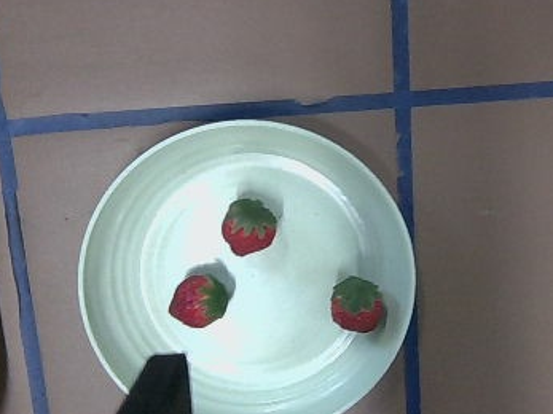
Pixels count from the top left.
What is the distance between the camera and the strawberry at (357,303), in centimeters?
approximately 43.9 cm
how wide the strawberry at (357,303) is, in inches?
approximately 1.3 in
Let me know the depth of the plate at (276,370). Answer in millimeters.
approximately 473 mm
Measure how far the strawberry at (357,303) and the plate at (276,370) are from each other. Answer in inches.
approximately 3.1 in
